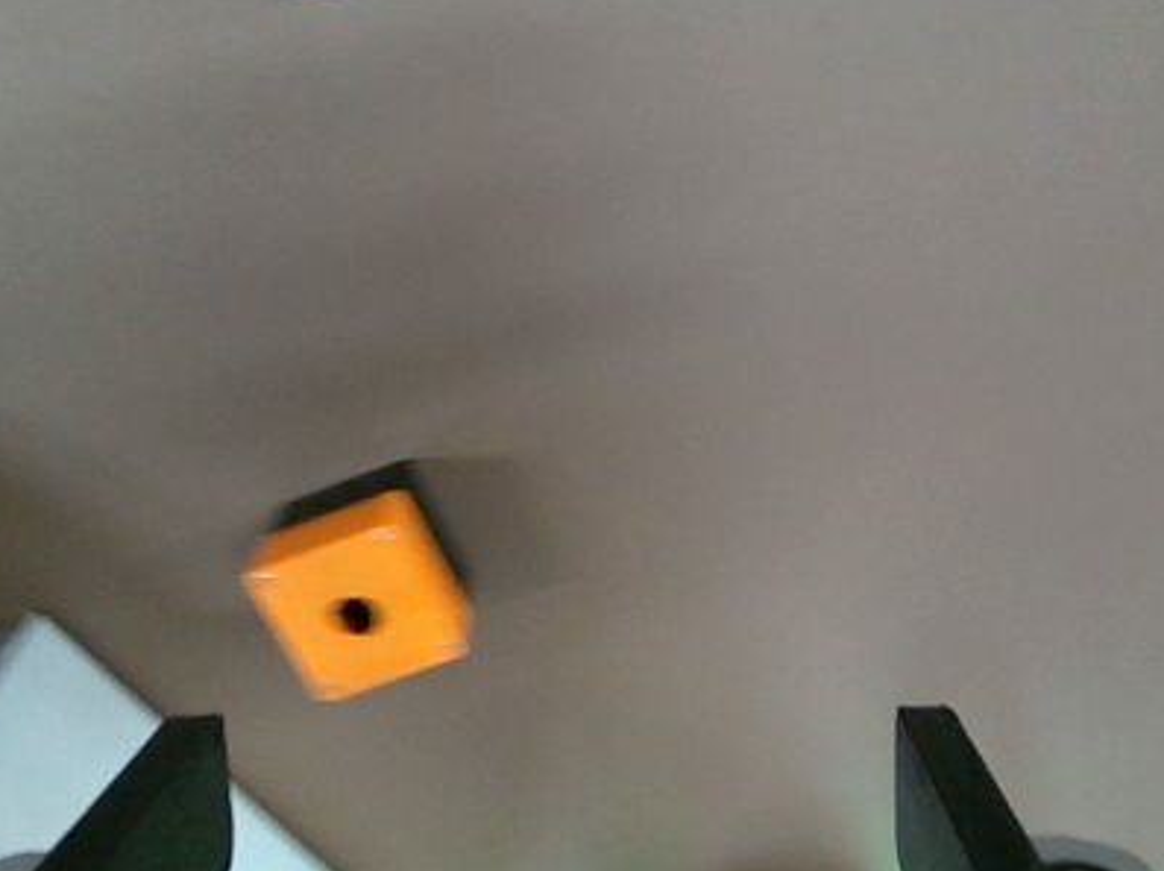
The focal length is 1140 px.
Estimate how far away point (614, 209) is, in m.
0.523
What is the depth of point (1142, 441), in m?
0.585
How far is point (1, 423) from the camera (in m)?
0.544
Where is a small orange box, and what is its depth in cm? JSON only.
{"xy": [359, 593], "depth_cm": 51.5}
